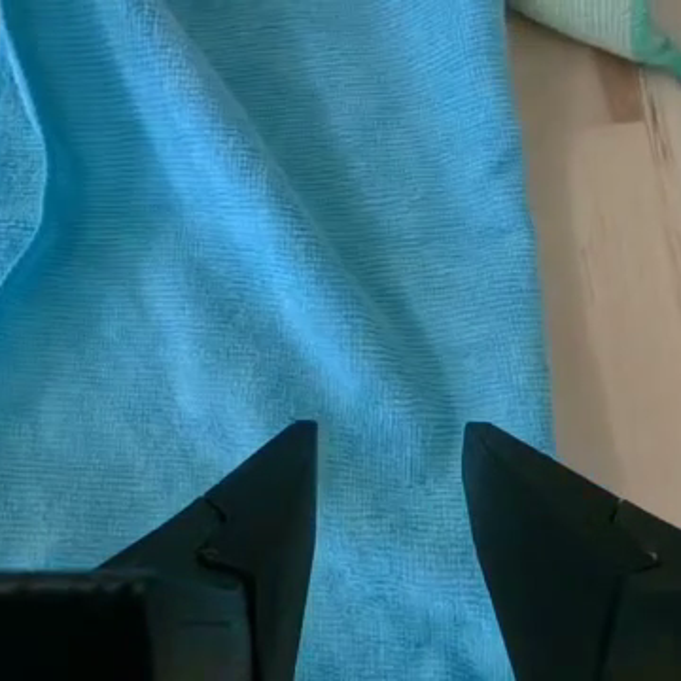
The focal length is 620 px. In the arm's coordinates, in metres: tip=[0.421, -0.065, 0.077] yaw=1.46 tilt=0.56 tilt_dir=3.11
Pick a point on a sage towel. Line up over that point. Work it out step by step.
Sage towel: pixel (625, 34)
Spot straight below the gripper: (392, 463)
Offset right in the image ≈ 0.082 m
Offset up in the image ≈ 0.143 m
Image right, in the arm's axes = (cos(yaw), sin(yaw)) = (cos(1.46), sin(1.46)) = (0.111, 0.994)
Image up, in the arm's axes = (-sin(yaw), cos(yaw)) = (-0.994, 0.111)
Move = offset right × image right + offset up × image up = 0.082 × (0.111, 0.994) + 0.143 × (-0.994, 0.111) = (-0.133, 0.097) m
Target = tip + move = (0.421, -0.065) + (-0.133, 0.097) = (0.288, 0.032) m
Length of the move = √((-0.133)² + 0.097²) = 0.165 m
Already lined up (within 0.02 m)? 0.165 ≥ 0.02, so no
